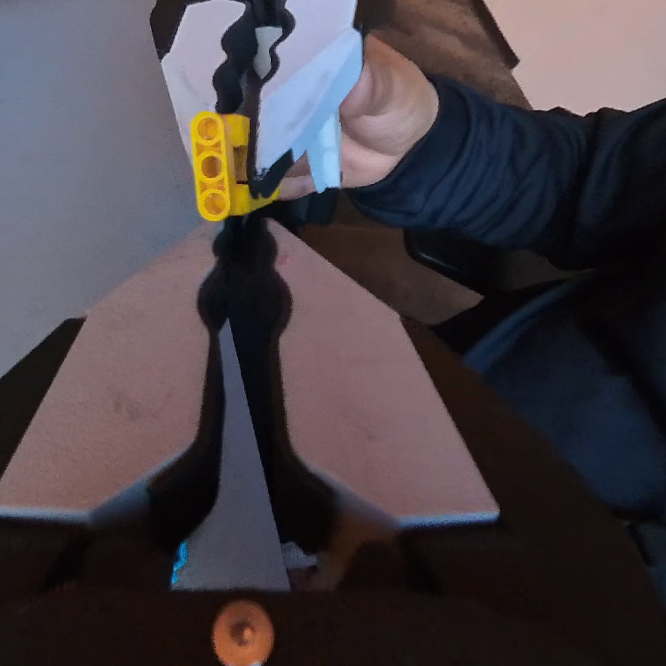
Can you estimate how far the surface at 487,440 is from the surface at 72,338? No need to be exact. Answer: 7 cm
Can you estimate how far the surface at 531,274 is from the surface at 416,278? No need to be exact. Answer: 107 cm
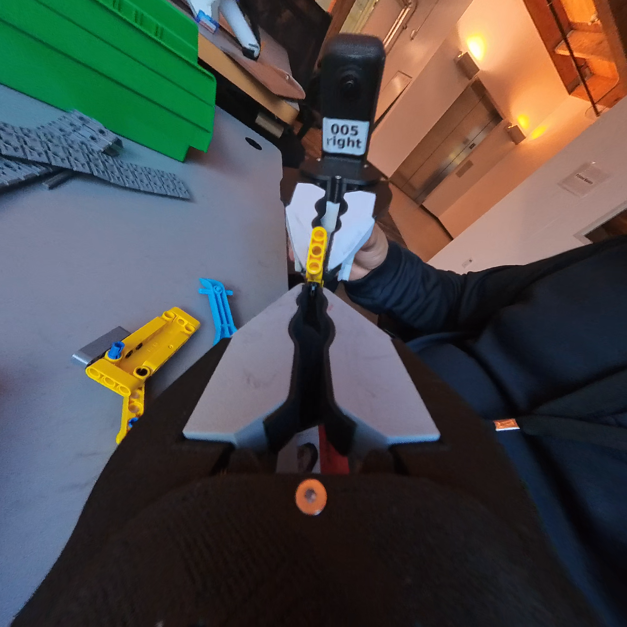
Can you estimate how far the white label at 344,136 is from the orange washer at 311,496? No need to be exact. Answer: 27 cm
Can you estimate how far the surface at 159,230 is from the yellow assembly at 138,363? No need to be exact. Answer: 14 cm
